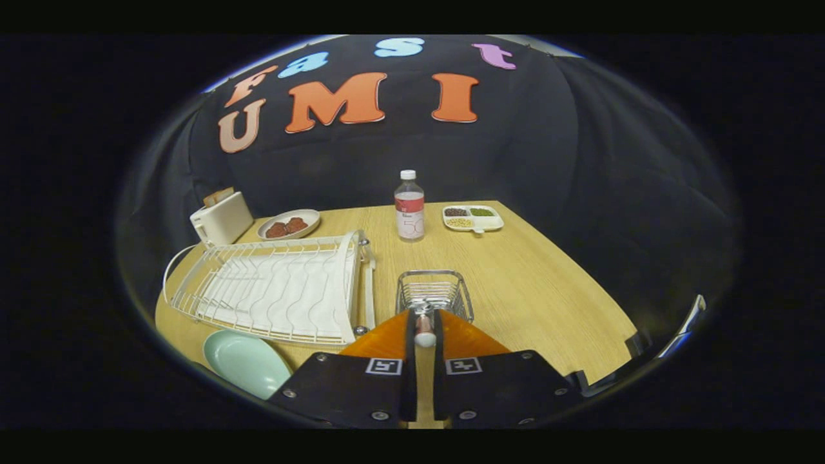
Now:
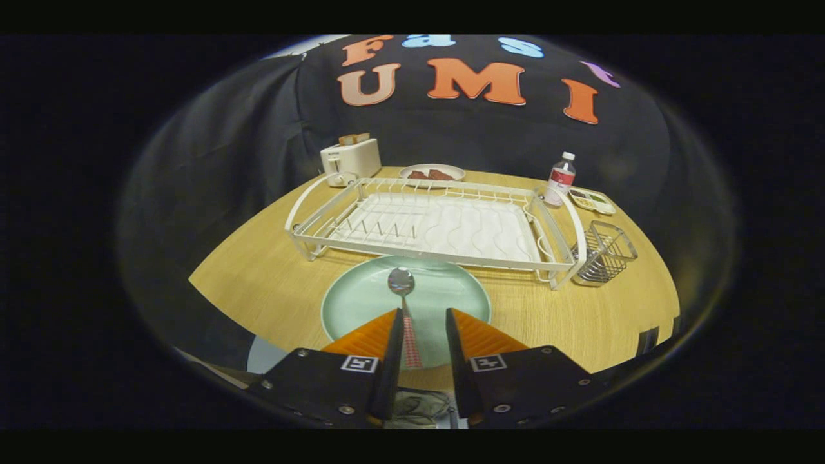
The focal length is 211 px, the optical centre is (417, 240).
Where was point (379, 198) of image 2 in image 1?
[234, 262]
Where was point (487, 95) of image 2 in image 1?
[343, 117]
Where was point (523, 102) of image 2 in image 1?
[382, 116]
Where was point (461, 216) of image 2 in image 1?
[291, 274]
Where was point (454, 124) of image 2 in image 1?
[313, 160]
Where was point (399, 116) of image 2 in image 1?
[265, 161]
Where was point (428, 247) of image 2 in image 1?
[252, 320]
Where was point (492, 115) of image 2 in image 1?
[352, 139]
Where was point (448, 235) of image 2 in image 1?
[273, 301]
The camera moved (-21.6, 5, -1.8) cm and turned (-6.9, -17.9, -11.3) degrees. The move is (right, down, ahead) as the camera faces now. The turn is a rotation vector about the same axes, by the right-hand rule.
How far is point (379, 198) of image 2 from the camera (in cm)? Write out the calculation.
In image 1: (234, 262)
Lens distortion: too large to triangulate
Depth by eye ≈ 49.7 cm
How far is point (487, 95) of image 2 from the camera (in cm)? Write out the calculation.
In image 1: (343, 117)
Lens distortion: too large to triangulate
Depth by eye ≈ 53.6 cm
